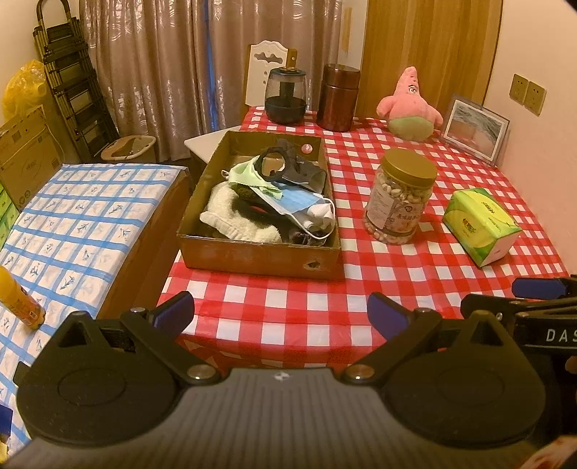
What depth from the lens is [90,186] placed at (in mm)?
988

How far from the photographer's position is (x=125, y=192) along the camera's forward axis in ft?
3.122

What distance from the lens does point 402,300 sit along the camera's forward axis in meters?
0.366

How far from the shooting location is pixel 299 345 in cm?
31.2

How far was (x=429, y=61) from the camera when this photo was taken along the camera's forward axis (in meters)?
0.695

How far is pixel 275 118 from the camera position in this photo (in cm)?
76.0

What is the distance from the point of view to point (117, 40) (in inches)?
50.63

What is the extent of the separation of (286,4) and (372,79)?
1.011m

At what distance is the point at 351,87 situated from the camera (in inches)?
26.92

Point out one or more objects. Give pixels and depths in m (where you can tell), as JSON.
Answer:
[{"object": "brown cardboard box", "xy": [251, 255], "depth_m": 0.352}, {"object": "brown canister", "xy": [339, 97], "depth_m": 0.702}, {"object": "green tissue pack", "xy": [480, 225], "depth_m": 0.385}, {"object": "blue face mask", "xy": [299, 204], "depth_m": 0.401}, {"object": "dark glass jar", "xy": [286, 95]}, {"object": "pink plush star", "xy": [409, 104], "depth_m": 0.694}]

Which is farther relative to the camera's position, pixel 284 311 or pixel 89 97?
pixel 89 97

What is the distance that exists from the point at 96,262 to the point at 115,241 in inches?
4.03

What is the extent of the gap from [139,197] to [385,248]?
2.976 ft

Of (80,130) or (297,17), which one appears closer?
(297,17)

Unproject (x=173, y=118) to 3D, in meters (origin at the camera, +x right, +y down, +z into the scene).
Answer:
(-0.861, -0.865, 1.768)

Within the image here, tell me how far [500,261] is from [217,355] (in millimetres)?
535

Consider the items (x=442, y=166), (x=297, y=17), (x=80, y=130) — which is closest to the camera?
(x=442, y=166)

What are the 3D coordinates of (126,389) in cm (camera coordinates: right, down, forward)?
(-3.6, 3.6, 4.6)
